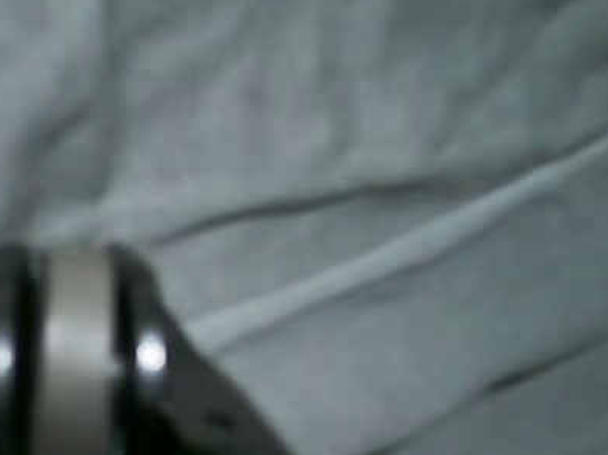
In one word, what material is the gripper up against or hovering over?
Fabric

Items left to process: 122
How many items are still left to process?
122 items

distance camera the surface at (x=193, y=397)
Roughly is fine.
about 91 mm

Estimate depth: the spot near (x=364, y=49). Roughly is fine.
about 162 mm

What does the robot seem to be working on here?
It seems to be handling a piece of wrinkled fabric, perhaps to fold or straighten it.

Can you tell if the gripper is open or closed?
It's not clear, because only part of the gripper is visible at the lower left.

